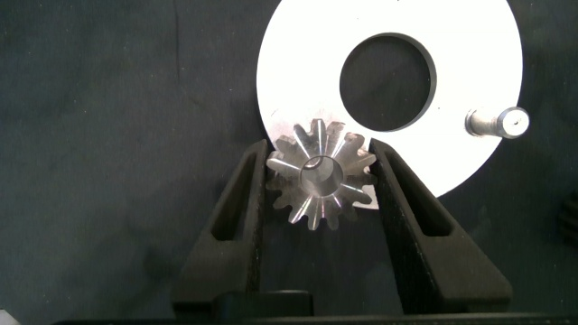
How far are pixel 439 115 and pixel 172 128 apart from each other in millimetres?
145

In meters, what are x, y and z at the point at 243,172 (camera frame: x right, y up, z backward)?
(-0.017, -0.003, -0.099)

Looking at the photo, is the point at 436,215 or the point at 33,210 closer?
the point at 436,215

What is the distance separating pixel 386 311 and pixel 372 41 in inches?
6.26

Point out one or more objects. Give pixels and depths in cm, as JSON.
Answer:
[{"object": "silver planetary gear", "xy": [321, 179], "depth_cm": 10.8}, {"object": "white carrier disc", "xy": [298, 62], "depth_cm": 14.8}]

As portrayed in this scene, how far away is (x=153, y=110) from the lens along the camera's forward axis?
0.164 meters

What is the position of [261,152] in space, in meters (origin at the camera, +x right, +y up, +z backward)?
(-0.012, 0.004, -0.110)

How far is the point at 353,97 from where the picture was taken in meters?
0.158

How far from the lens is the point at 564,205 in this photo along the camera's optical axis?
0.543ft

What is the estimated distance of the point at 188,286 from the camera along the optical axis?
0.214 feet

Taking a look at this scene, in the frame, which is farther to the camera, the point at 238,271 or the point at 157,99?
the point at 157,99

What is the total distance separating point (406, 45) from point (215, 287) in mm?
146

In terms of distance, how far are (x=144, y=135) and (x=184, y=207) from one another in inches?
1.85

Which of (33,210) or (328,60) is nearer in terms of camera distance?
(328,60)

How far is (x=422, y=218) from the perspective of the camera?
0.089m

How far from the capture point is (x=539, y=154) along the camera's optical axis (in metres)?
0.162

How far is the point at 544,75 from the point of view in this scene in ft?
0.505

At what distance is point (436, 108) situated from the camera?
0.498ft
